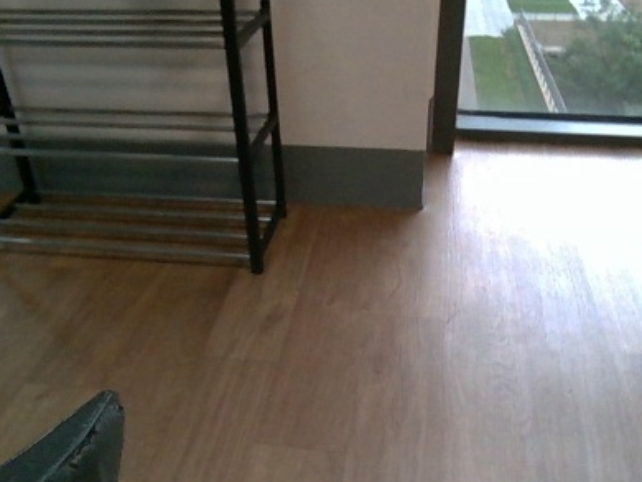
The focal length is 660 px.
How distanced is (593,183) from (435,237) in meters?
0.414

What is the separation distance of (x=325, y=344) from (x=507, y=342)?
256mm

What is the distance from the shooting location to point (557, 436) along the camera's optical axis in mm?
759

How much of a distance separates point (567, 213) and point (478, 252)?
234 millimetres

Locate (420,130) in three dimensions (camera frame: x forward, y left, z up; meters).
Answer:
(1.155, -0.175, 0.193)

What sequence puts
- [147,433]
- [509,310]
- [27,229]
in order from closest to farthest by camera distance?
1. [147,433]
2. [509,310]
3. [27,229]

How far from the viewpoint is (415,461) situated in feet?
2.416

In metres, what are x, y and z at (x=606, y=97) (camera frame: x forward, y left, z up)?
(1.442, -0.634, 0.318)

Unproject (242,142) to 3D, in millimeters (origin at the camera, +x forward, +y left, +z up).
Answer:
(1000, 117, 148)

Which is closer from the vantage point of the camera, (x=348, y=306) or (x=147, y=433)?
(x=147, y=433)

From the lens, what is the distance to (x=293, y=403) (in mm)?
823

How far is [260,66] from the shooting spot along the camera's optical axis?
114.1cm

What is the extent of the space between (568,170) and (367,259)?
1.855 feet

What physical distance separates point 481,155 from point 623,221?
14.84 inches

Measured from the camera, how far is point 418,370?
864 millimetres

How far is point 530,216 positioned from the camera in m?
1.217

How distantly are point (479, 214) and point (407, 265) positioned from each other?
231mm

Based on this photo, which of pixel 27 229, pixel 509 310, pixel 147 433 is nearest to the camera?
pixel 147 433

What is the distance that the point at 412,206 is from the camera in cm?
123.4

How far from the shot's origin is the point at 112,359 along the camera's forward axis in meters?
0.907

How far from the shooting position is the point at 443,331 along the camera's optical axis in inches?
36.68

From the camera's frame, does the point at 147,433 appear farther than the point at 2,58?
No

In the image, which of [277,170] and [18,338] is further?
[277,170]
